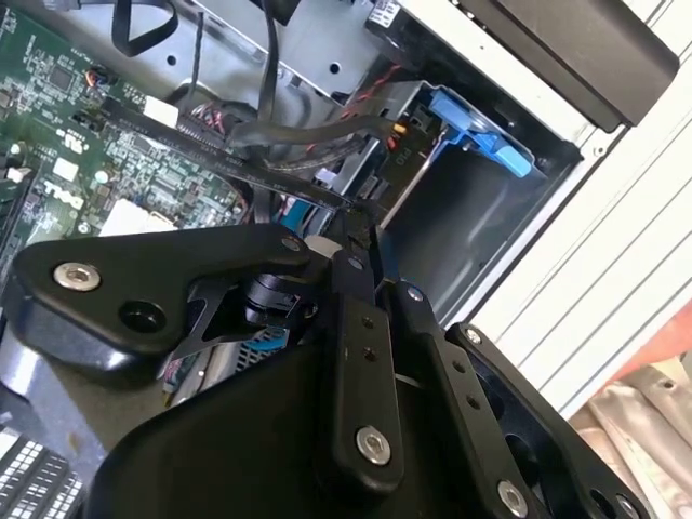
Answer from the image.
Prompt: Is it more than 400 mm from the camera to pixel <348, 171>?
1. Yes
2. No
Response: 2

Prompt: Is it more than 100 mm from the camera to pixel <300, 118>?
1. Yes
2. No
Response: 1

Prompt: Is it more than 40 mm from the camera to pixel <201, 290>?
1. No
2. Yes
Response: 2

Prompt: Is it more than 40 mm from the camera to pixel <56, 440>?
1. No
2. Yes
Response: 2

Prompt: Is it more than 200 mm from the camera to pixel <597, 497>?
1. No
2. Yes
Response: 1

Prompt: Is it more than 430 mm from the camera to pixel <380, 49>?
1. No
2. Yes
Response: 1

